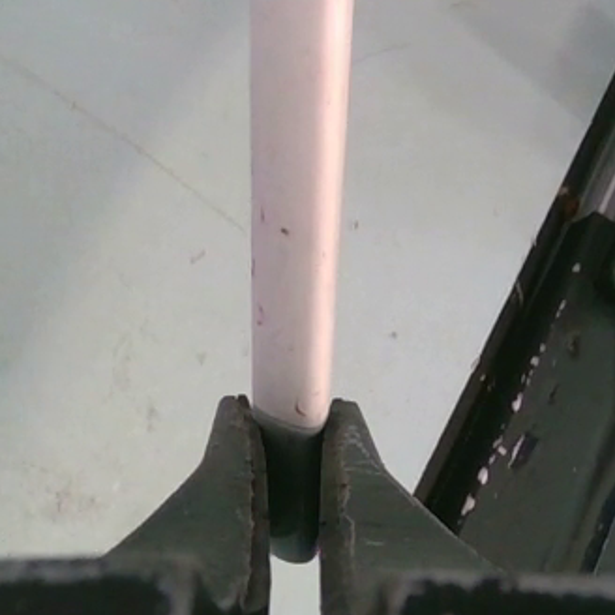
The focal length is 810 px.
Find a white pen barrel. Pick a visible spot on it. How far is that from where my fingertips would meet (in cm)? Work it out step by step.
Where the fingertips would meet: pixel (299, 415), depth ≈ 14.9 cm
White pen barrel: pixel (287, 49), depth ≈ 9.4 cm
Ahead = object depth - fingertip depth = 9.4 - 14.9 = -5.5 cm
Right of the fingertips ≈ -0.1 cm
Down from the fingertips ≈ -4.9 cm
Straight-line distance = √(ahead² + right² + down²) = √((-5.5)² + (-0.1)² + (-4.9)²) = 7.4 cm
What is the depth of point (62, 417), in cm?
26.0
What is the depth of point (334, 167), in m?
0.102
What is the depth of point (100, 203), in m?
0.277
